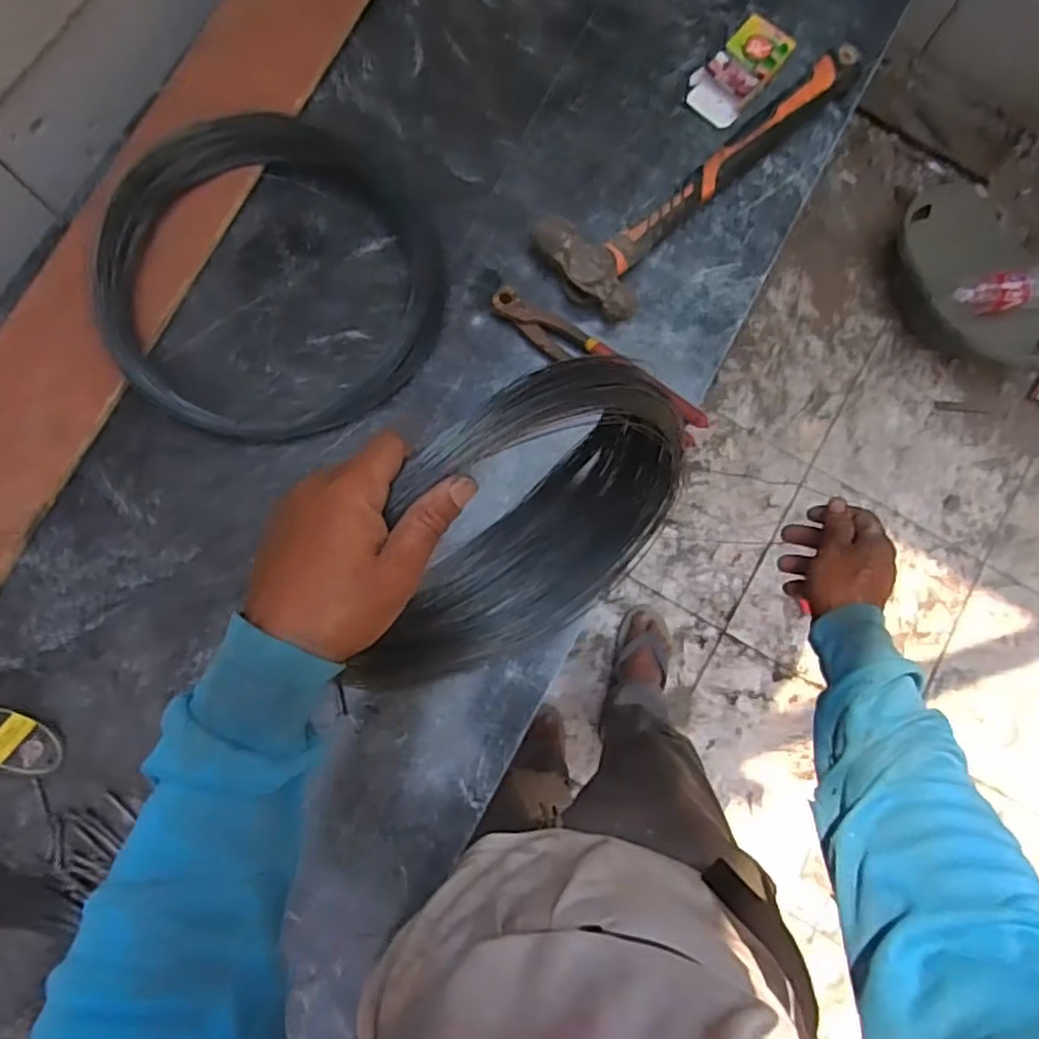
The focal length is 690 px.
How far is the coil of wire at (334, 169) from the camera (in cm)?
62.0
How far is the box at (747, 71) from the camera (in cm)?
68.4
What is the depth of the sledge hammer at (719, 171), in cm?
65.6
